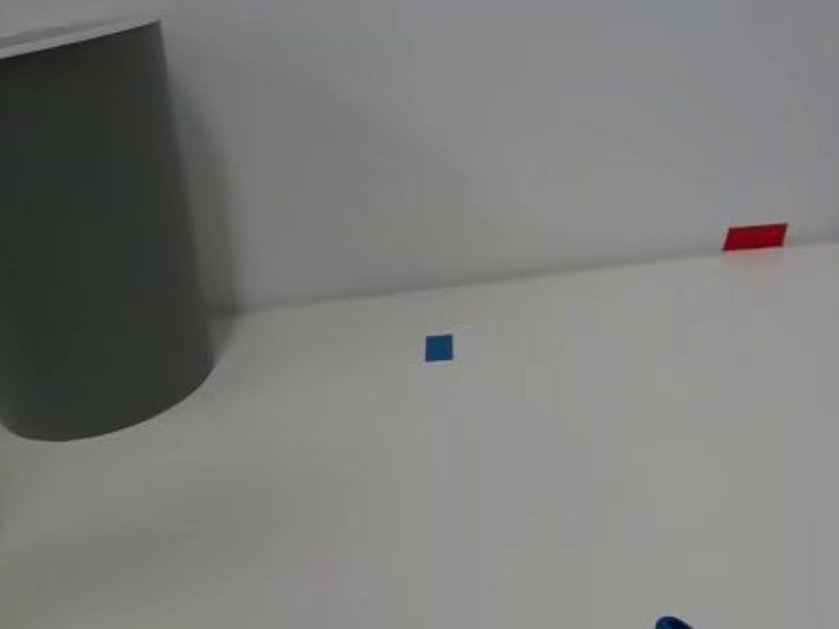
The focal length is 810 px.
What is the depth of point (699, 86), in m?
0.554
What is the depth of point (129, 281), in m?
0.482
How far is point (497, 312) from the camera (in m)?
0.589
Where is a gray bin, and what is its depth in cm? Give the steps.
Location: (51, 216)
Edge pixels: (5, 43), (68, 437)
Apparent size = √((68 − 5)² + (437 − 43)²) = 399 px
Real size ≈ 23.4 cm
Depth = focal length × real size ÷ apparent size = 810 × 23.4 ÷ 399 = 47.5 cm
